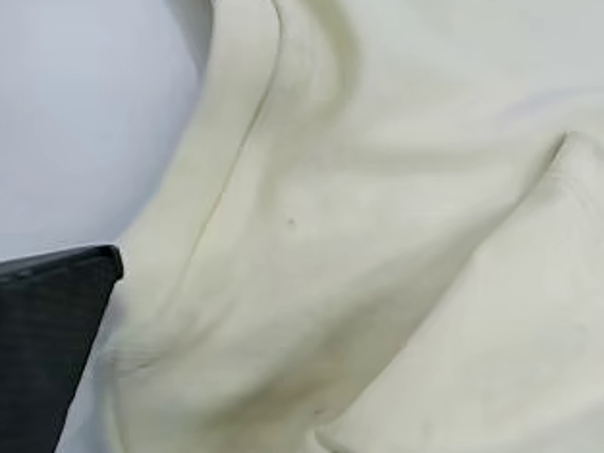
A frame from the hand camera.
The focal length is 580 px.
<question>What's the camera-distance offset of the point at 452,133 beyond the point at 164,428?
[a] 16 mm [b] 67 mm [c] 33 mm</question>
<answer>[c]</answer>
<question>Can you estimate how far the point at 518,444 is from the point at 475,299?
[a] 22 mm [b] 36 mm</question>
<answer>[b]</answer>
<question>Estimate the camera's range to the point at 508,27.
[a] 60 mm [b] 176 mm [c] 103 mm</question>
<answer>[b]</answer>
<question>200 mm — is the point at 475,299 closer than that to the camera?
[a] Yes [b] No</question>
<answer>[a]</answer>
